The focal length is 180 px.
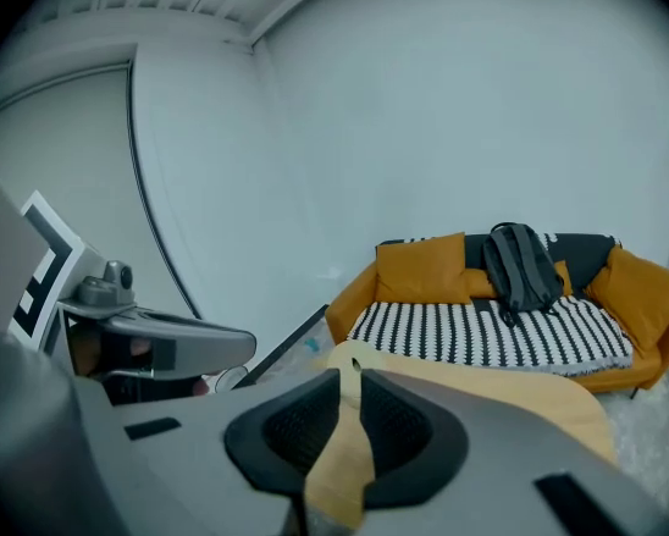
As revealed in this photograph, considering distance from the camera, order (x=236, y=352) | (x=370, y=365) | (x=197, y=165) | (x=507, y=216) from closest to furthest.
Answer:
(x=236, y=352) → (x=370, y=365) → (x=507, y=216) → (x=197, y=165)

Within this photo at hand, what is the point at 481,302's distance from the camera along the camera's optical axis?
73.7 centimetres

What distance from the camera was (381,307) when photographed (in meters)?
0.986

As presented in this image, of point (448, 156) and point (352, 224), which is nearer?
point (448, 156)

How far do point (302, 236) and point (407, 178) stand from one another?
0.952 meters

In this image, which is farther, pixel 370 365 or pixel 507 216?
pixel 507 216

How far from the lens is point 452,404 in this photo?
5.6cm

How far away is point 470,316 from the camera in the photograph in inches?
26.78

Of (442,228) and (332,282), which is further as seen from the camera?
(332,282)

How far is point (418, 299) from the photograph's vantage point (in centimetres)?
89.5

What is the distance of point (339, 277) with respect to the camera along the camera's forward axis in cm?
160.0

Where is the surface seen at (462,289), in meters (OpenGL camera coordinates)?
(0.625, -0.100, -0.780)

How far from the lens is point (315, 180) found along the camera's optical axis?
1.369 metres

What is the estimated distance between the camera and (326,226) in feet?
4.861

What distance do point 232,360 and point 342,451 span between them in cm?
45.7

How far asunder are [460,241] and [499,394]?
0.755 m

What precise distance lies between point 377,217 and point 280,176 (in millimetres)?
862

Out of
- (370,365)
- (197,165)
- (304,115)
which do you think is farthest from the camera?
(304,115)

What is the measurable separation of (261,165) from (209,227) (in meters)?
0.620

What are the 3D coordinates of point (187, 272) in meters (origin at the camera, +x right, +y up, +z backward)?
(-0.897, -0.016, -0.968)

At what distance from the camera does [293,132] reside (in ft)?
4.262

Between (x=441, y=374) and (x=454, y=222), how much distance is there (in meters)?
0.851

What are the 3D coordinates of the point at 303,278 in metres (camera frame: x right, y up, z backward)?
(-0.274, -0.095, -1.603)
